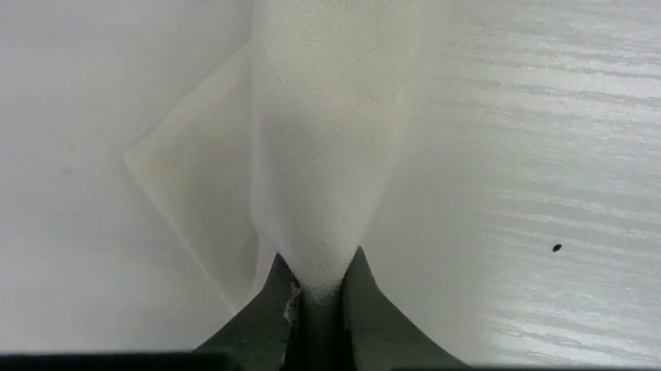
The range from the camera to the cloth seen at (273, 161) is 13.0 cm.
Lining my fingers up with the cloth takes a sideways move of 1.2 cm left.
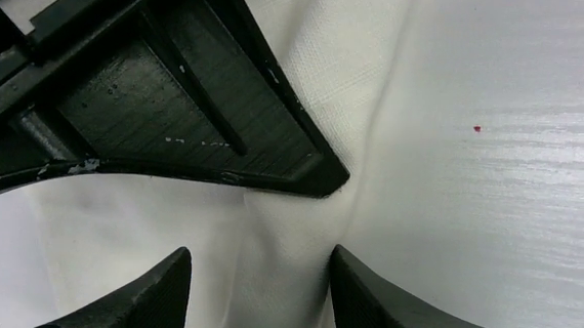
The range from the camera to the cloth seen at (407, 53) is 14.4 cm.
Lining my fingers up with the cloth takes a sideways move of 5.4 cm right.
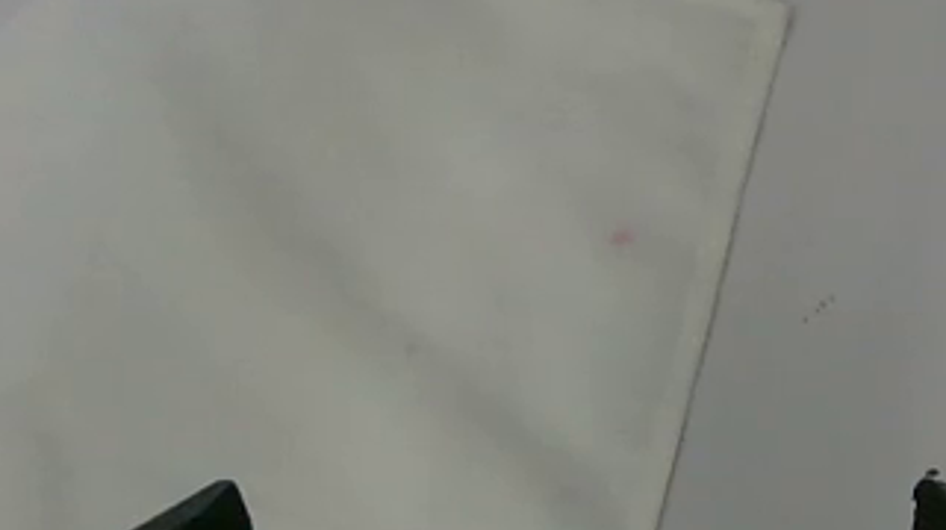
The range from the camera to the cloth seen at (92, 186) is 44.2 cm.
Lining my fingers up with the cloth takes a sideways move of 18.6 cm left.
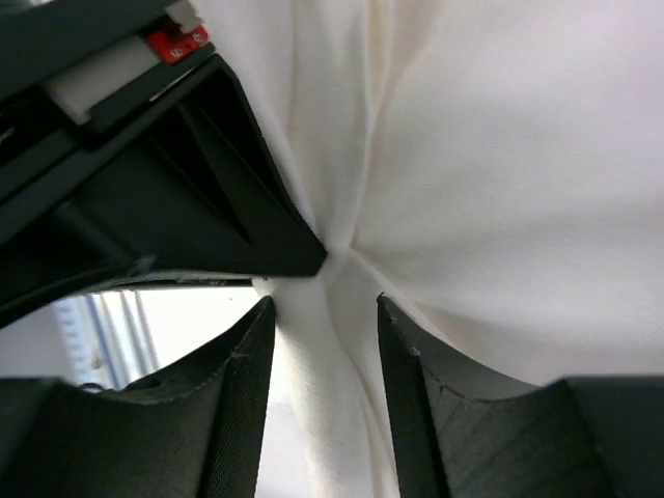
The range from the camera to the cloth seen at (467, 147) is 12.6 cm.
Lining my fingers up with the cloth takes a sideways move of 4.5 cm right.
